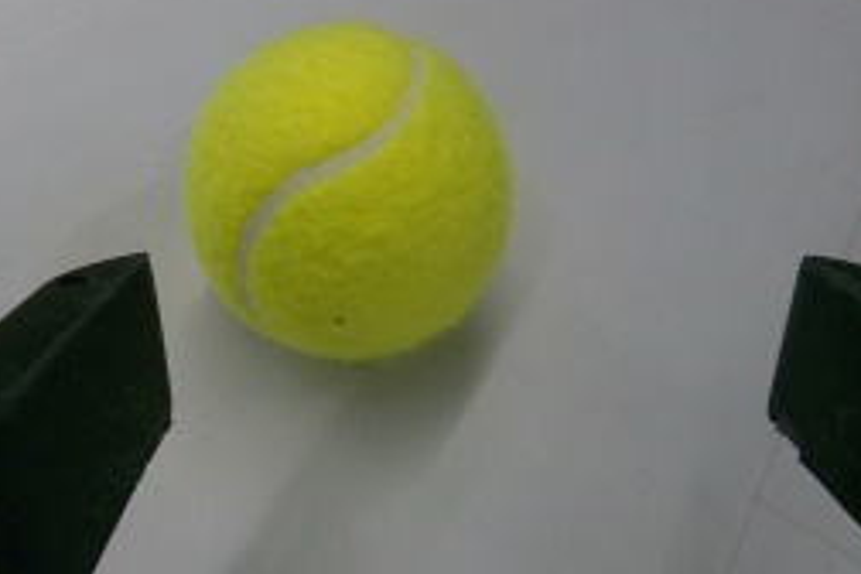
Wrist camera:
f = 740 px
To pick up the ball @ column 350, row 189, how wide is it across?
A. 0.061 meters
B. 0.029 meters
A
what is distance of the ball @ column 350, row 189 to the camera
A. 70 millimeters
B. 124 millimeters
B
